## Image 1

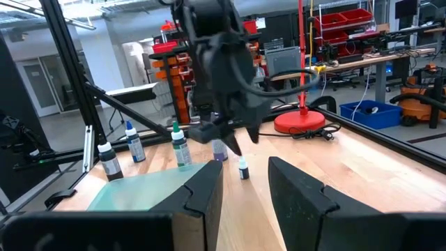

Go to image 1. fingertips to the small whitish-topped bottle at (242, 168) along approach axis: 29.9 cm
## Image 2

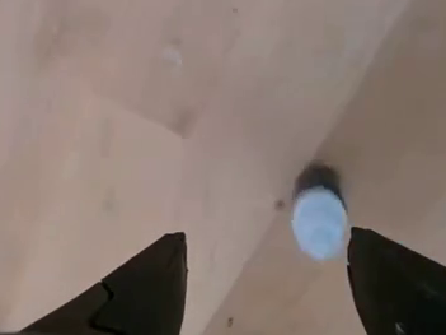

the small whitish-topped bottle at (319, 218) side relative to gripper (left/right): Right
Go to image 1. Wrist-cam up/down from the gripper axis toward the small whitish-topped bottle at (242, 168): Down
